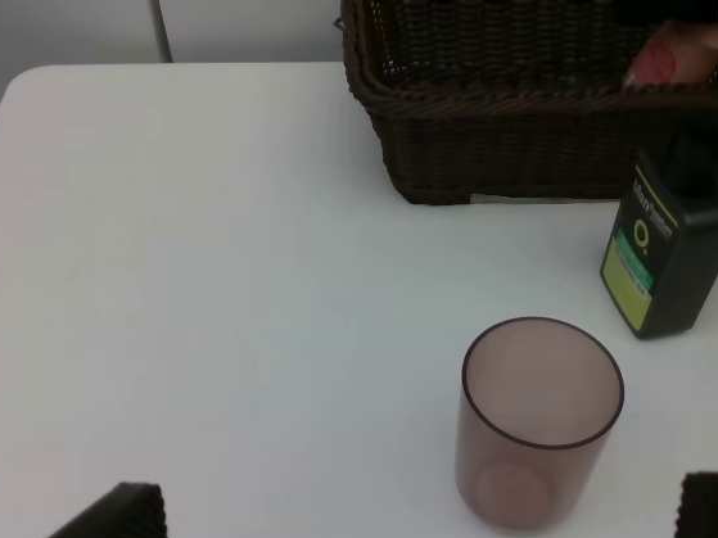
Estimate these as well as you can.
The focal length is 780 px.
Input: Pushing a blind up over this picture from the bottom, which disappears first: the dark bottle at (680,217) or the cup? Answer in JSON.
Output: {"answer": "the cup"}
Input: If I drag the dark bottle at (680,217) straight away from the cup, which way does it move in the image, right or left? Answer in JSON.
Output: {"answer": "right"}
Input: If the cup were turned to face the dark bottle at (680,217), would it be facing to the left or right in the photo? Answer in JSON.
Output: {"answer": "right"}
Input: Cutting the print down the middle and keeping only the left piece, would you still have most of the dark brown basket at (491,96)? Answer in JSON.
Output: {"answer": "no"}
